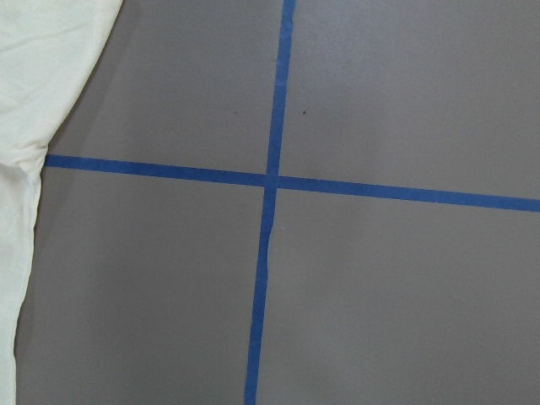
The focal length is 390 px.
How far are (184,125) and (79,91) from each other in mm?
84

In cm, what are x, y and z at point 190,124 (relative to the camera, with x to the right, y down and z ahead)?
(-6.4, -6.1, 31.1)

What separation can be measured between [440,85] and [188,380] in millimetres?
311

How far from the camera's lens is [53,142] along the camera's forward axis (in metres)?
0.310

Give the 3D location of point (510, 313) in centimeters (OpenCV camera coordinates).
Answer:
(19.3, 9.1, 31.4)

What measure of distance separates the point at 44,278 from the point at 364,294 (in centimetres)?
25.7

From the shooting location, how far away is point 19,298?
0.309m

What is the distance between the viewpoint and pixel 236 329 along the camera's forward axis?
31.3 cm

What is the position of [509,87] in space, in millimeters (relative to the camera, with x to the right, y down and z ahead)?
(191, -91, 312)

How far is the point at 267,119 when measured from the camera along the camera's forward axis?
311mm

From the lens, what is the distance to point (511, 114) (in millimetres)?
312

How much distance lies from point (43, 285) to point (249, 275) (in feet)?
0.543

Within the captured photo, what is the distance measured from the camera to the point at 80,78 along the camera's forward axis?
0.986ft

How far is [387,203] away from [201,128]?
0.161 metres

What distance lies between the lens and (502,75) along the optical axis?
12.26 inches

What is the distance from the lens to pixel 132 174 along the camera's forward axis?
0.312 meters

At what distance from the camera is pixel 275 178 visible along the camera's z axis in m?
0.312

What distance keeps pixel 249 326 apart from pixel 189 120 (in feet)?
0.565
